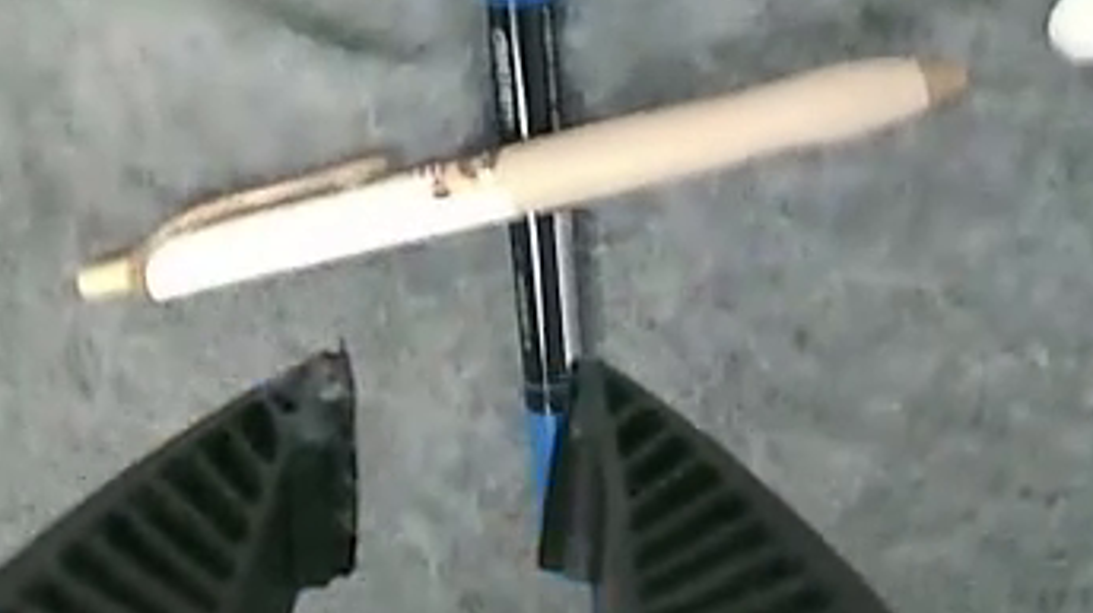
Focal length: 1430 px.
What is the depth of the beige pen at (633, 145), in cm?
23.3
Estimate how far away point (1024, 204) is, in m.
0.232
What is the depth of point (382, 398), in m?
0.250
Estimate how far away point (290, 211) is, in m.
0.232
